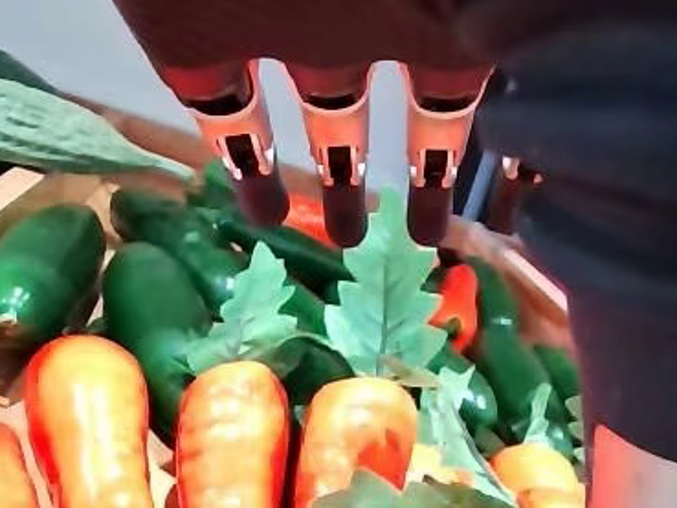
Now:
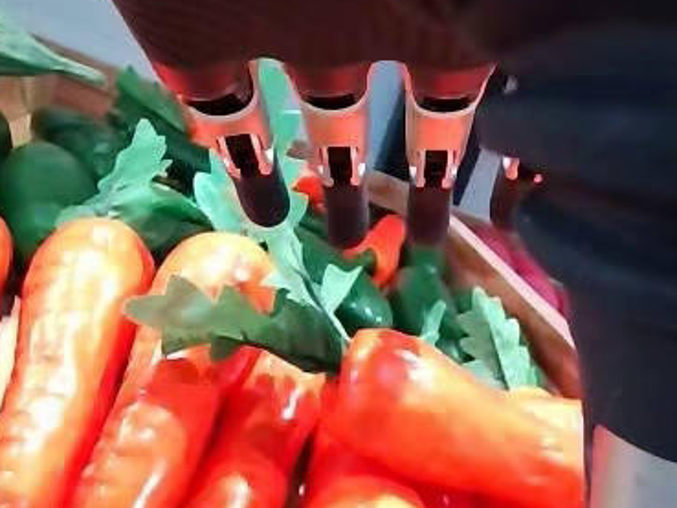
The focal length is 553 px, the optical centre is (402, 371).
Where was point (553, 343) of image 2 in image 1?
hidden
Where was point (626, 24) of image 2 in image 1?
on the gripper
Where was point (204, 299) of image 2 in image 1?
[383, 488]
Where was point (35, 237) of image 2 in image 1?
[166, 372]
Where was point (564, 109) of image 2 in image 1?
on the gripper
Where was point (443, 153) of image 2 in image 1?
on the gripper
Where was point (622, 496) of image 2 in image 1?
on the gripper
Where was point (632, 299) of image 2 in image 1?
on the gripper
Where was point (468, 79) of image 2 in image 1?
on the gripper
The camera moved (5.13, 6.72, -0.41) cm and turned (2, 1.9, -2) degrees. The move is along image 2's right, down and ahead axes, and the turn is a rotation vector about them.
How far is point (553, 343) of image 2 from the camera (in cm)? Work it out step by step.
Same point in image 1: hidden, so can't triangulate
Depth ~ 31.6 cm
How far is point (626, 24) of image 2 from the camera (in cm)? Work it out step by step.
Same point in image 1: it moves with the camera, so can't triangulate
Depth ~ 4.6 cm
